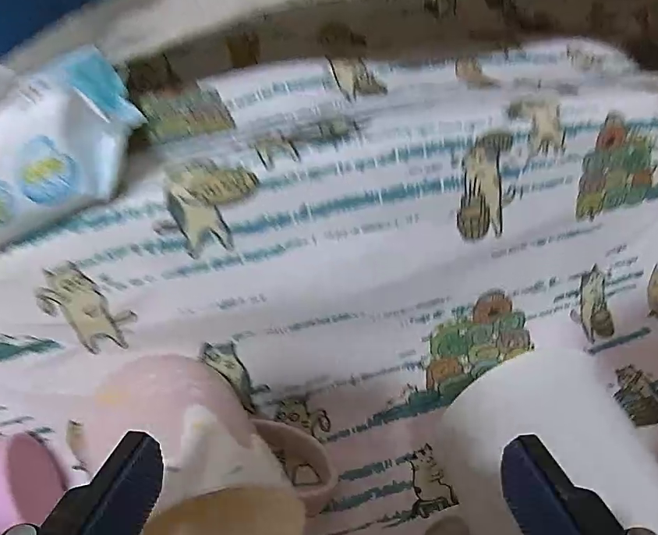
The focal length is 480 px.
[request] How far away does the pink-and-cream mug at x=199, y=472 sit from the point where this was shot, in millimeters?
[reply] 150mm
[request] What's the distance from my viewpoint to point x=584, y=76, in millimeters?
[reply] 283mm
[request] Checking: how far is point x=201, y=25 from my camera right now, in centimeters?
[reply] 23.6cm
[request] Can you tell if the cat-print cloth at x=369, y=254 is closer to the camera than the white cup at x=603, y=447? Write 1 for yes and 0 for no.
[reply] 0
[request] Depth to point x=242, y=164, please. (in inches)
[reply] 7.8in
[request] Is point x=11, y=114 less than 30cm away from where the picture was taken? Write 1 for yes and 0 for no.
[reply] 1
